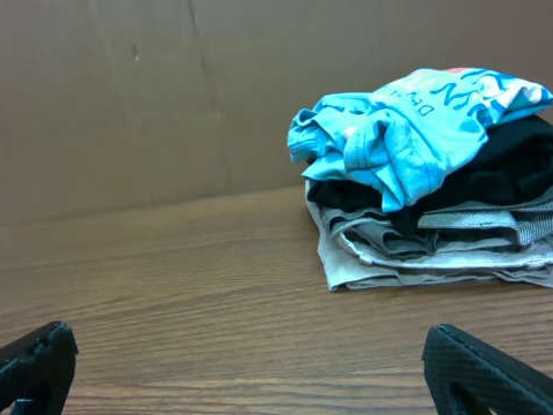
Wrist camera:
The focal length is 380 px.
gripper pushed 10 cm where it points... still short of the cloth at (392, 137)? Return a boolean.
True

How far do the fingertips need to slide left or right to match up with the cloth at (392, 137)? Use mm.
right by 124

